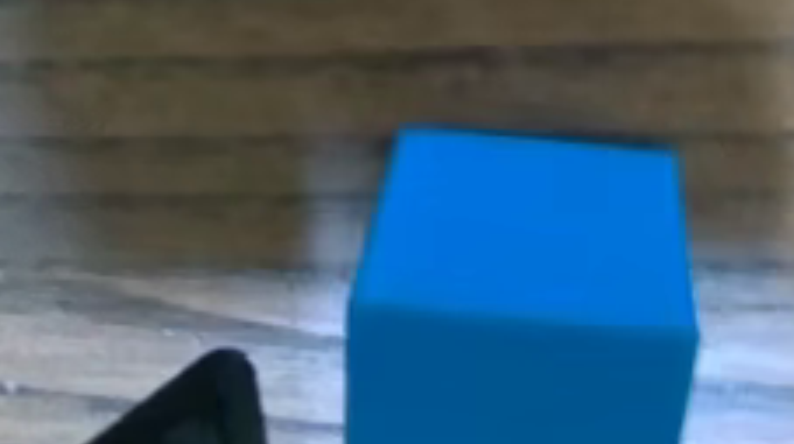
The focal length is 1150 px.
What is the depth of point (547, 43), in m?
0.10
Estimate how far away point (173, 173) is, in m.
0.11
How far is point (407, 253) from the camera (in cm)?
8.7
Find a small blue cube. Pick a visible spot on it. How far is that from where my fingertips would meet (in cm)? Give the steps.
Where the fingertips would meet: at (551, 423), depth ≈ 9.9 cm
Small blue cube: at (526, 326), depth ≈ 8.2 cm
Ahead = object depth − fingertip depth = 8.2 − 9.9 = -1.7 cm
Right of the fingertips ≈ -0.2 cm
Down from the fingertips ≈ -1.2 cm
Straight-line distance = √(ahead² + right² + down²) = √((-1.7)² + (-0.2)² + (-1.2)²) = 2.1 cm
